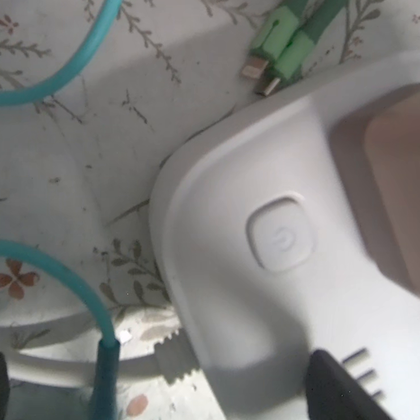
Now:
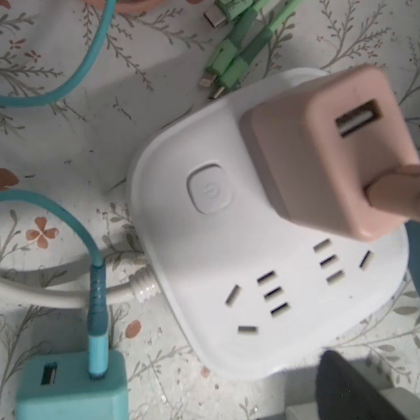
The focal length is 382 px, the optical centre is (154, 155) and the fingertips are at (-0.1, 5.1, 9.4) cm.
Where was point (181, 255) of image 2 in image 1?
[232, 327]
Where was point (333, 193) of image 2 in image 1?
out of view
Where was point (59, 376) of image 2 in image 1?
out of view
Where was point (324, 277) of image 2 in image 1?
out of view
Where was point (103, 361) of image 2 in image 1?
out of view
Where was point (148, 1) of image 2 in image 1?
out of view
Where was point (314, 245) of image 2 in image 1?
out of view
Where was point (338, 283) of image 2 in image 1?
out of view
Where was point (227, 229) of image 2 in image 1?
[303, 292]
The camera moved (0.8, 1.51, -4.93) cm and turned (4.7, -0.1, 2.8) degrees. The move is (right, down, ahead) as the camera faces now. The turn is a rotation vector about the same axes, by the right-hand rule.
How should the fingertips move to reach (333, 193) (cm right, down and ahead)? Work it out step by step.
Match in image 1: out of view, so can't triangulate
Depth by eye ~ 9.9 cm
Right of the camera = (x - centre x) * depth / focal length = (333 - 154) * 9.9 / 382 = 4.6 cm
Down from the camera = (y - centre y) * depth / focal length = (193 - 155) * 9.9 / 382 = 1.0 cm
Offset = (right, down, depth) - fingertips = (4.6, 1.0, 9.9) - (-0.1, 5.1, 9.4) = (4.7, -4.1, 0.5) cm
Between the fingers? no
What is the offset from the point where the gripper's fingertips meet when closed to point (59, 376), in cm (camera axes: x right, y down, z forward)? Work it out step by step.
Match in image 1: out of view, so can't triangulate
Depth by eye ~ 14.4 cm
Right of the camera ~ -3.6 cm
Down from the camera ~ 7.8 cm
Offset = (right, down, depth) - fingertips = (-3.6, 7.8, 14.4) - (-0.1, 5.1, 9.4) = (-3.5, 2.7, 5.0) cm
Between the fingers? no
